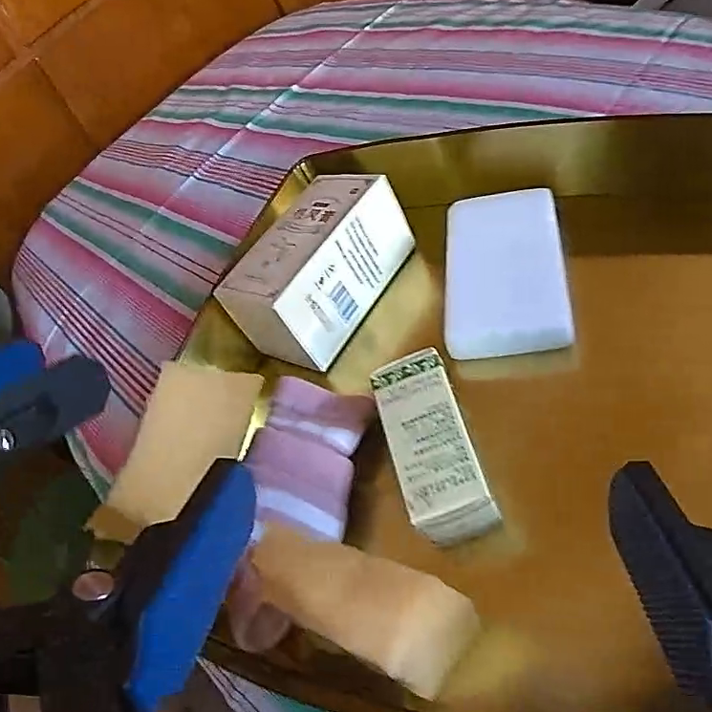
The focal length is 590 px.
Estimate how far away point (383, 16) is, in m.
0.601
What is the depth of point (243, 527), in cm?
10.7
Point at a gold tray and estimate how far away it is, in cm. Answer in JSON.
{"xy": [696, 366], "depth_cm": 23.6}
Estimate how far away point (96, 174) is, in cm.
60.2
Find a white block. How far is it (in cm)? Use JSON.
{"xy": [505, 271], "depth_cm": 27.7}
